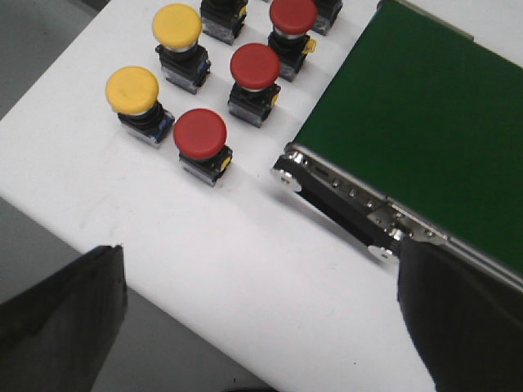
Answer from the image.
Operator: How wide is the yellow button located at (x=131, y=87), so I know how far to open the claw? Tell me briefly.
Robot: 3.7 cm
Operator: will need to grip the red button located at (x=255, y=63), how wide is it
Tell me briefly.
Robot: It's about 3.7 cm across.
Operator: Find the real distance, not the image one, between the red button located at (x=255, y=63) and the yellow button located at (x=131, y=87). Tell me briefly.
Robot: Straight line: 9.2 cm.
